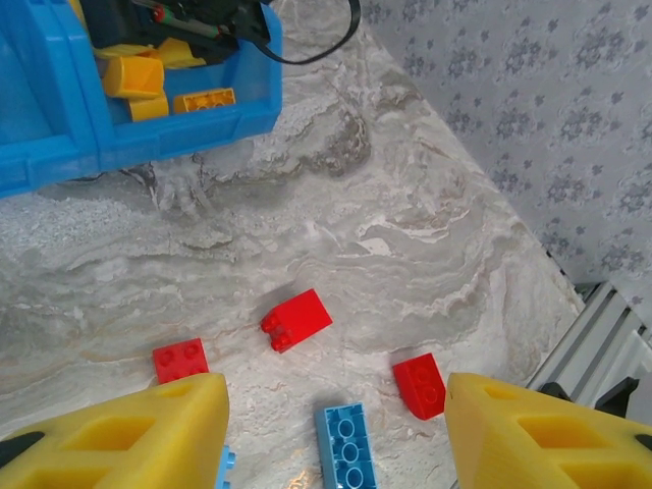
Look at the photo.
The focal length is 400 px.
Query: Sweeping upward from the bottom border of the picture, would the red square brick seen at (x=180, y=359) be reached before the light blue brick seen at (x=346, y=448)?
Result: no
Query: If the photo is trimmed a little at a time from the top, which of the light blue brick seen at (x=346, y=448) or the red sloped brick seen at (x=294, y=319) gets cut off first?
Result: the red sloped brick
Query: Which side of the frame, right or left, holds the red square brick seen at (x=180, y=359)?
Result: left
